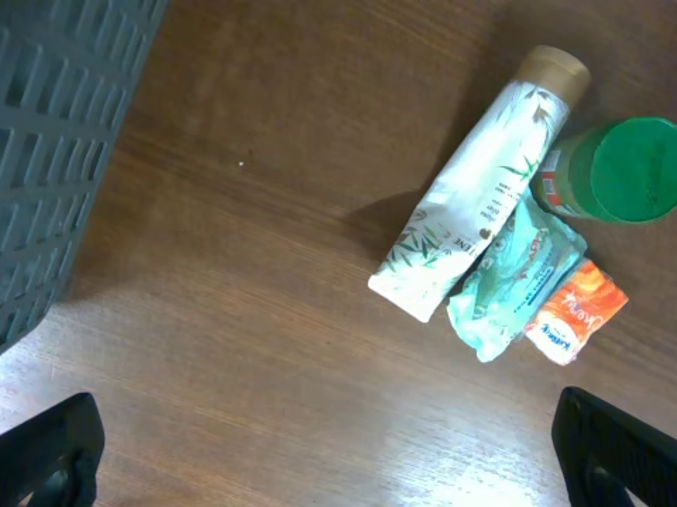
Q: If the photo is rotated 180 degrees, on which side of the lid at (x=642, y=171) does the blue-green packet at (x=535, y=252) appear, left or right?
A: Right.
Q: Looking through the wrist camera, on which side of the gripper would you not find the blue-green packet at (x=535, y=252): right or left?
A: Left.
Q: A gripper heading camera-right to come level with the lid halts here. Which error is this, stopped short or overshot?
A: Stopped short.
Q: Suppose the picture is shown in a mirror. Does the grey basket at (x=9, y=72) then appear on the left?
A: No.
Q: Was the camera aimed too far right to have the grey basket at (x=9, y=72) centred?
A: Yes.
